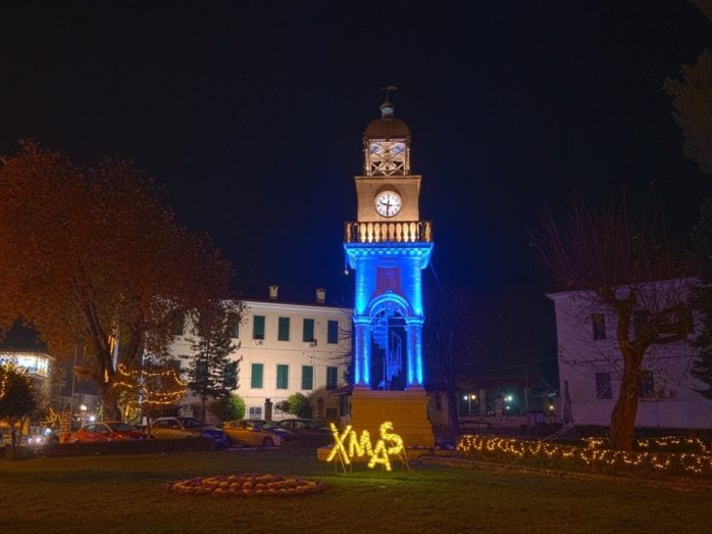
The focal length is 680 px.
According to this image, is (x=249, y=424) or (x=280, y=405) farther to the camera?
(x=280, y=405)

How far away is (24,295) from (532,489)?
19041 mm

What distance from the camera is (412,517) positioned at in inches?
405

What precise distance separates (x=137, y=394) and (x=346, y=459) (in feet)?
57.7

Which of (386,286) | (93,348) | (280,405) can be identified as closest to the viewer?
(386,286)

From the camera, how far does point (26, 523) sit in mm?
9451

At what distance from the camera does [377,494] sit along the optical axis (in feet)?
41.5

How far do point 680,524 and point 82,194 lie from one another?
21.9 metres

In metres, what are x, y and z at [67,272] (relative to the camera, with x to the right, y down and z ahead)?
(-10.43, 0.19, 24.45)

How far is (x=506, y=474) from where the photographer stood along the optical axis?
670 inches

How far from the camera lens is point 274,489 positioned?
12073 millimetres

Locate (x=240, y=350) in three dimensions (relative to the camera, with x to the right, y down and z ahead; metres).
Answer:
(-8.53, 6.16, 49.84)

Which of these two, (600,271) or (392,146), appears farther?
(392,146)

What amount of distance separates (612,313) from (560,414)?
21.7 metres

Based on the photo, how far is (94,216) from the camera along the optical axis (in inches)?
967

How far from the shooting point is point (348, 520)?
9963 millimetres

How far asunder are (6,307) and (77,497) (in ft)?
48.7

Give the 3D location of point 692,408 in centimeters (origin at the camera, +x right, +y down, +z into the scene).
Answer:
(1663, 702, 3383)

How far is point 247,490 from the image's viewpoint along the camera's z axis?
470 inches

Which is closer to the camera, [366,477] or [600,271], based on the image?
[366,477]

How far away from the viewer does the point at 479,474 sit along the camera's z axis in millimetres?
16863

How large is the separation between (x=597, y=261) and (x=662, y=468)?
6.48 meters

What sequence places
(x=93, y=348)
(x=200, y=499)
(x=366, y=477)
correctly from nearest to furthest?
(x=200, y=499) < (x=366, y=477) < (x=93, y=348)
